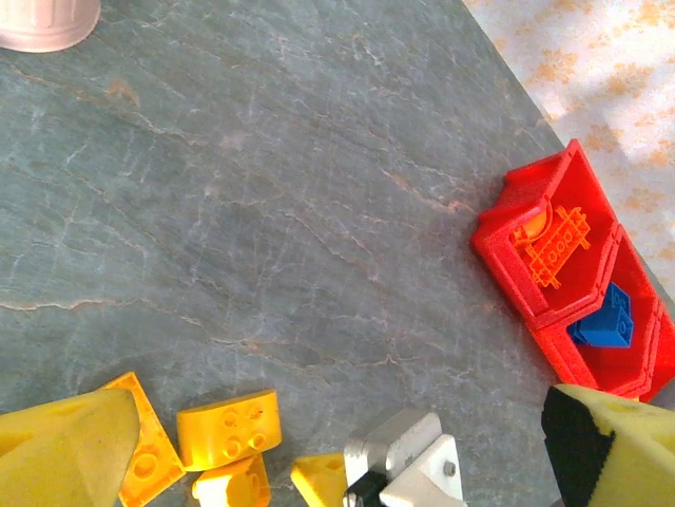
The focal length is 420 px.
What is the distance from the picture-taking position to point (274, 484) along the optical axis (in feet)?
0.876

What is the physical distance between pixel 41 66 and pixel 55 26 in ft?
0.083

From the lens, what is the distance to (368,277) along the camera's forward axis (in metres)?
0.347

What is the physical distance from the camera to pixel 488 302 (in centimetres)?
43.8

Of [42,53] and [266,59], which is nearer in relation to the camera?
[42,53]

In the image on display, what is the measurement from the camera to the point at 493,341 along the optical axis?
0.429 meters

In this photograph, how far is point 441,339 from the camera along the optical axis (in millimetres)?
384

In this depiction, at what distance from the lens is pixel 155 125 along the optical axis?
26.6 centimetres

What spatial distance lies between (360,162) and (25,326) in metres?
0.268

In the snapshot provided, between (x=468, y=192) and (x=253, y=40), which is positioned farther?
(x=468, y=192)

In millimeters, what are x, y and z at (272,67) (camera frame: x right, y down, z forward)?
(-48, -150, 331)

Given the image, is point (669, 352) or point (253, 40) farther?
point (669, 352)

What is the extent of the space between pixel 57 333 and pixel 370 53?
0.354m

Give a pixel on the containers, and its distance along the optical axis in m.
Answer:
[496,238], 0.396 m

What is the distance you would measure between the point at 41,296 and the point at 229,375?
0.113m

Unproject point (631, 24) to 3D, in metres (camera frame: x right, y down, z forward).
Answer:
(0.366, -0.280, 0.503)

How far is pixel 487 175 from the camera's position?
1.588ft

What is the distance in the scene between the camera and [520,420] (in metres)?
0.431
